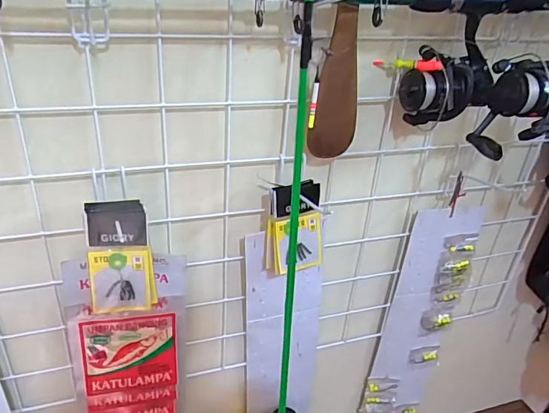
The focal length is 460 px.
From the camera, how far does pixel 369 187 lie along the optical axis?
536mm

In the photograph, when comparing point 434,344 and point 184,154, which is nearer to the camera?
point 184,154

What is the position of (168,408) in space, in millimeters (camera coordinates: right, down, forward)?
(-130, 247, 561)

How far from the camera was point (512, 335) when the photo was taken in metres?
0.800

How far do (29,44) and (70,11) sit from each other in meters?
0.045

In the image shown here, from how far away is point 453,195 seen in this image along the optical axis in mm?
550

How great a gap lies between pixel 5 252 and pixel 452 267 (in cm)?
51.9

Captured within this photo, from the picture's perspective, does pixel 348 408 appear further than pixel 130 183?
Yes

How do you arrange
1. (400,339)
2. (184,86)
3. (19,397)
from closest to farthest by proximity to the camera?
(184,86) → (19,397) → (400,339)

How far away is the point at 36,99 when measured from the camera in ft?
1.240

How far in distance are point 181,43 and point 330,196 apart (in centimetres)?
23.3

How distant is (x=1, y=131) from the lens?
0.378 meters

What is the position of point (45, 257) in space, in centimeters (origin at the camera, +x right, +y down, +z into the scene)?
(-22.3, 4.9, 44.6)

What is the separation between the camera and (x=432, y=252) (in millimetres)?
592

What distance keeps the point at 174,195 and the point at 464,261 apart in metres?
0.388

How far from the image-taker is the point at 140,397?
53.8 centimetres

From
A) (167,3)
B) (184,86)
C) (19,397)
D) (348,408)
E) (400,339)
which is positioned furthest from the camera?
(348,408)

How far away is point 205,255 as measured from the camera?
1.632 feet

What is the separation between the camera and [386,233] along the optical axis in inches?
23.07

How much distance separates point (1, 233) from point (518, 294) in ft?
2.399

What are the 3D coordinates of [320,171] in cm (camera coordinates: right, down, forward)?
(5.0, -3.8, 50.4)

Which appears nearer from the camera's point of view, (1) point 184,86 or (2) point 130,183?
(1) point 184,86

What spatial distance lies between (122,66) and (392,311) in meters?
0.471
